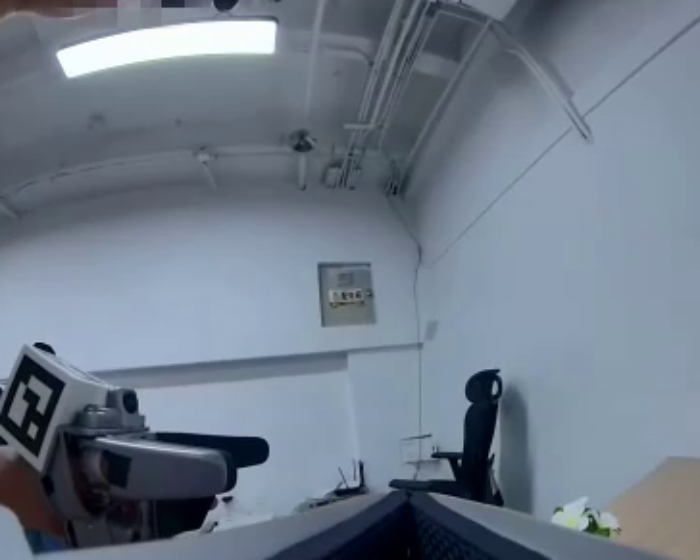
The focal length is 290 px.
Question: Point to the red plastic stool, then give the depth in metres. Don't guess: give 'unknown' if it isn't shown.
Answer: unknown

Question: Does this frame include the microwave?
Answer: no

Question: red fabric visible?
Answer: no

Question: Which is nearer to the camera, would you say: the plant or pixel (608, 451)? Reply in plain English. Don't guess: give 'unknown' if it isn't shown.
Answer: It looks like the plant is nearer.

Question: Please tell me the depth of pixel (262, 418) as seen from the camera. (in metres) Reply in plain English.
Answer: 1.98 m, roughly.

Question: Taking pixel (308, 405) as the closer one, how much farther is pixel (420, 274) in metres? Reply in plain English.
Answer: By about 0.40 m.

